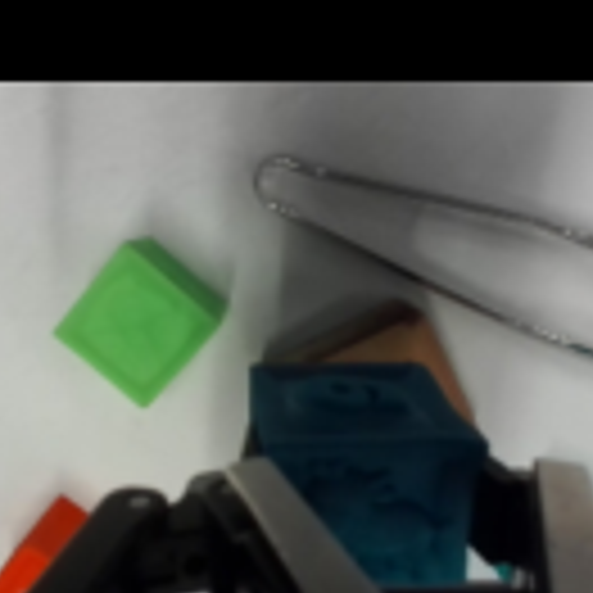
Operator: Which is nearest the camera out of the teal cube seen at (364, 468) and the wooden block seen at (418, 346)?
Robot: The teal cube
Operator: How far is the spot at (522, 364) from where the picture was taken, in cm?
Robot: 30.0 centimetres
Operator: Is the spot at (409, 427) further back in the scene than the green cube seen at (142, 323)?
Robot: No
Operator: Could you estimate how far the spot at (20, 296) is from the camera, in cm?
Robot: 28.4 centimetres
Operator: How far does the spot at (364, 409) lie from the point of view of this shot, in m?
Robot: 0.143 metres
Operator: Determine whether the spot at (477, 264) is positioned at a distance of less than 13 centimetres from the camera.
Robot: No
